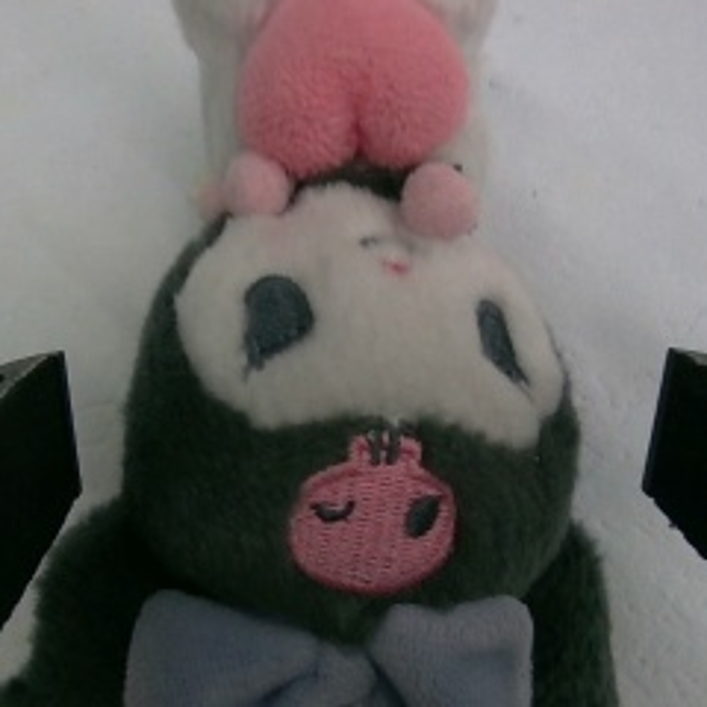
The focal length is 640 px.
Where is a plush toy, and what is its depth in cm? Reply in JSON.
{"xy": [337, 78], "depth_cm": 7.5}
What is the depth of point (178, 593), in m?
0.076
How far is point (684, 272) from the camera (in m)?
0.118
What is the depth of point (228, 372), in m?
0.069
